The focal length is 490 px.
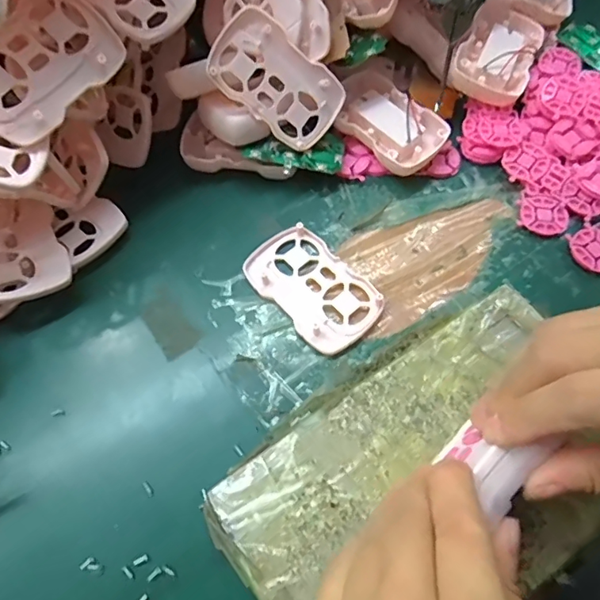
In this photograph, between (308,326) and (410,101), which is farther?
(410,101)

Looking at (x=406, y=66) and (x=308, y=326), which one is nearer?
(x=308, y=326)

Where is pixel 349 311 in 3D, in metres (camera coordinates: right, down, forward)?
(0.031, 0.007, 0.304)

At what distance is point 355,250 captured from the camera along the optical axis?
32.7 centimetres

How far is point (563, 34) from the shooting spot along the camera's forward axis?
41.3 centimetres

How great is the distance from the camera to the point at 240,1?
32.1 cm

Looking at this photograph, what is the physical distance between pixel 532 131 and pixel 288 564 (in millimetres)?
326

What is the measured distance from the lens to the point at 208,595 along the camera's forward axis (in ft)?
0.78

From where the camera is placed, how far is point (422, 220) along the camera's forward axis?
33.8cm

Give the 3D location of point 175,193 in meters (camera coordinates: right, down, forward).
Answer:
(-0.088, -0.076, 0.352)

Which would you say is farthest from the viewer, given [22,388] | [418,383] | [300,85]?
[300,85]

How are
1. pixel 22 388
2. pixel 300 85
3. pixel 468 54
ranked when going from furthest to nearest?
pixel 468 54, pixel 300 85, pixel 22 388

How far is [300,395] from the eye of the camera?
0.927 ft

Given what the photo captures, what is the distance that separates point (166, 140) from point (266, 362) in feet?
0.63

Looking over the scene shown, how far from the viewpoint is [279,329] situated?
30.3cm

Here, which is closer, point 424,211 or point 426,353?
point 426,353

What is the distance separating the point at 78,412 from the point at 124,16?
0.762 ft

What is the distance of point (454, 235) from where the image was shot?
33.2 centimetres

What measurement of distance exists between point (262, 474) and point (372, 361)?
0.272 feet

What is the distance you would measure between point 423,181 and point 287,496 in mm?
235

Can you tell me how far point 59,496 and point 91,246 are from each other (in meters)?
0.15

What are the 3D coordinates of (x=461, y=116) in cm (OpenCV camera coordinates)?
(12.3, -14.0, 36.9)

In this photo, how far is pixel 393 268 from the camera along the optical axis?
0.32 m
